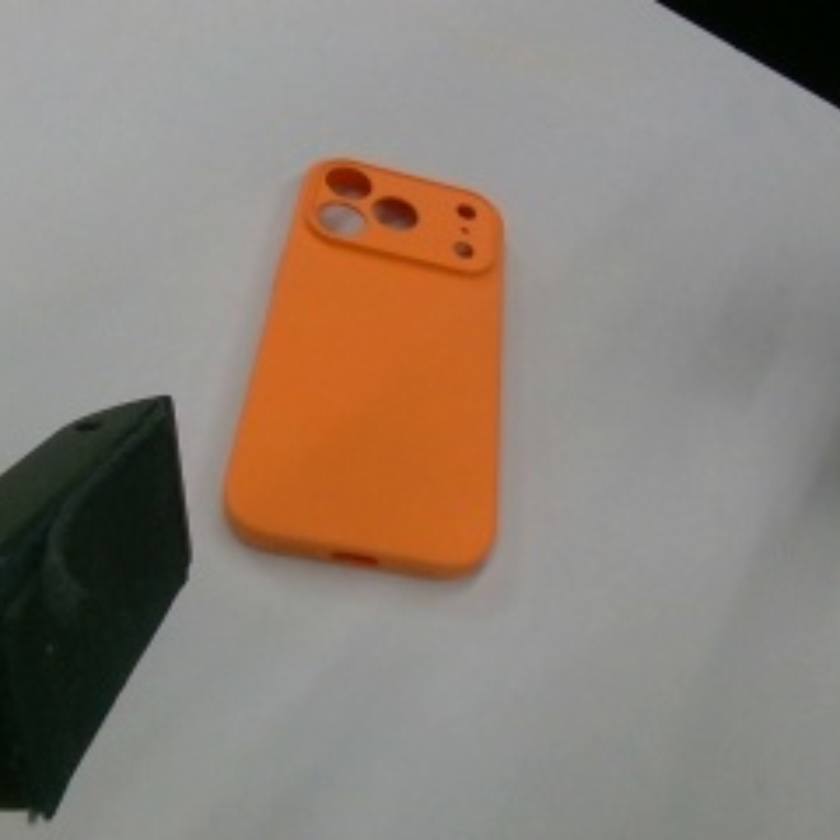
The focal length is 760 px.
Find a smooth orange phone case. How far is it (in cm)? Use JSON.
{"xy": [362, 474], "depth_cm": 21.2}
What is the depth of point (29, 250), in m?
0.235
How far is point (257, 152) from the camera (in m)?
0.286
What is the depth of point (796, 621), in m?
0.237
